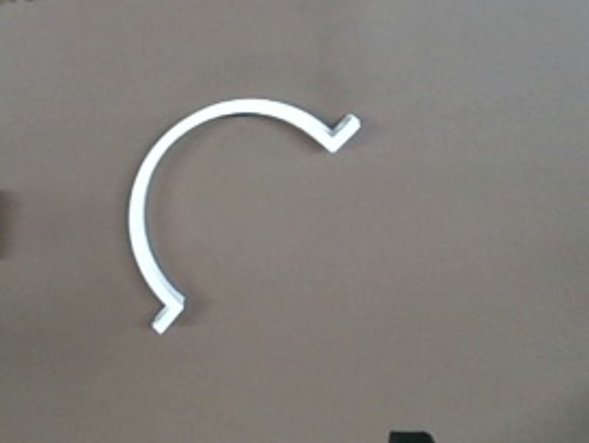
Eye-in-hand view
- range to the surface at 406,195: 59.3 centimeters
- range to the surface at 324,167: 58.5 centimeters
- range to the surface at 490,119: 58.5 centimeters
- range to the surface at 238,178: 58.3 centimeters
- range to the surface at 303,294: 60.3 centimeters
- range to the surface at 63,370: 60.4 centimeters
